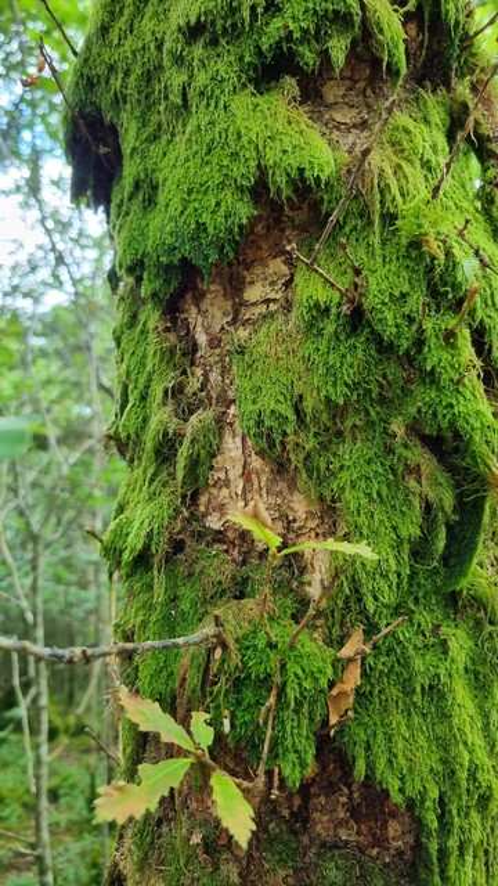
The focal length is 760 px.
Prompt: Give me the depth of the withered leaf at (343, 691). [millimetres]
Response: Approximately 516 millimetres.

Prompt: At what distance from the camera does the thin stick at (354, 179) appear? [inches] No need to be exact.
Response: Looks like 20 inches.

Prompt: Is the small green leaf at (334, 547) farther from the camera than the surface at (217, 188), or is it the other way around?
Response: The surface at (217, 188), I'd say.

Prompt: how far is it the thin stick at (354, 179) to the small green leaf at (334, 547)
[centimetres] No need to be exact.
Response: Around 24 centimetres.

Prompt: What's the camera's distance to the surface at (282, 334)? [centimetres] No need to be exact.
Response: It's 59 centimetres away.

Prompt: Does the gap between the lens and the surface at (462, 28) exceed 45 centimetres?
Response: Yes

